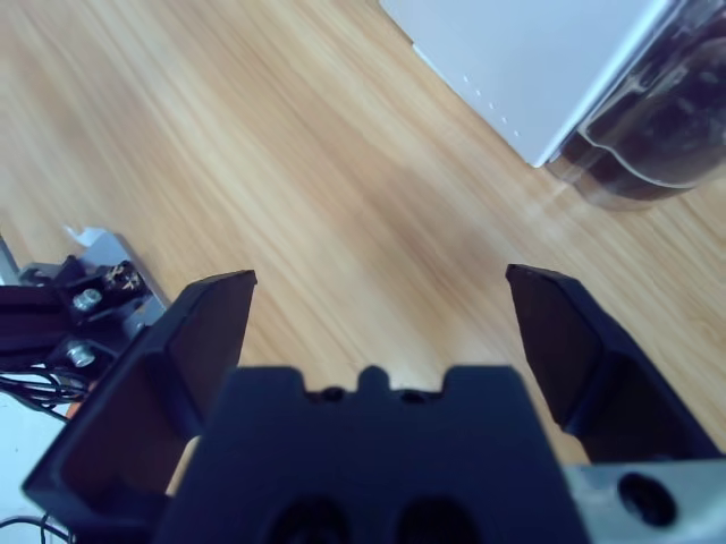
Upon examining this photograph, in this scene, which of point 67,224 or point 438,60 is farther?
point 67,224

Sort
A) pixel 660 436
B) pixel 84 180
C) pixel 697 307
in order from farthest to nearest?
pixel 84 180 → pixel 697 307 → pixel 660 436

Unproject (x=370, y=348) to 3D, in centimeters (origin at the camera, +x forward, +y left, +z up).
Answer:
(24.4, 0.1, -4.4)

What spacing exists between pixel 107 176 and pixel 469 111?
11.92 inches

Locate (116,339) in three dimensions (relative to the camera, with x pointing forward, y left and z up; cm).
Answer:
(25.4, 19.4, -3.9)

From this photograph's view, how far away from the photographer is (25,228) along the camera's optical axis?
0.305m

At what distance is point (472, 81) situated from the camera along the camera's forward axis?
8.18 inches

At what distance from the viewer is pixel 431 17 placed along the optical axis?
0.641 feet

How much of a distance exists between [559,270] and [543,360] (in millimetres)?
148

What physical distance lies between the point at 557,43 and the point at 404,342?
0.595 ft

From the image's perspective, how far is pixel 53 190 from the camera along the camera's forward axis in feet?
0.983

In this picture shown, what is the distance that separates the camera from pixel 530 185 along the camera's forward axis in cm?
22.6

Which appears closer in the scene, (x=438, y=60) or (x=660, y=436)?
(x=660, y=436)

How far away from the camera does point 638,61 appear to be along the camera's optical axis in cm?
12.0

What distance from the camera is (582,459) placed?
0.209 m

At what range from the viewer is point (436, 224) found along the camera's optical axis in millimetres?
237

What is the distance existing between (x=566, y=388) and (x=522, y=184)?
17.8 cm

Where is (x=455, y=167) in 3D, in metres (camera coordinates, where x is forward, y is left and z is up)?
(0.235, -0.058, 0.084)

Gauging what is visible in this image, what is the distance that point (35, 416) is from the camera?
0.991ft

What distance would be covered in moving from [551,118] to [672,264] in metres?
0.127

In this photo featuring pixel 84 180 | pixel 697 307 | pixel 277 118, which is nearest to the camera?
pixel 697 307

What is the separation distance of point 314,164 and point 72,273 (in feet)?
0.701

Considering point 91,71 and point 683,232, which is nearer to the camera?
point 683,232
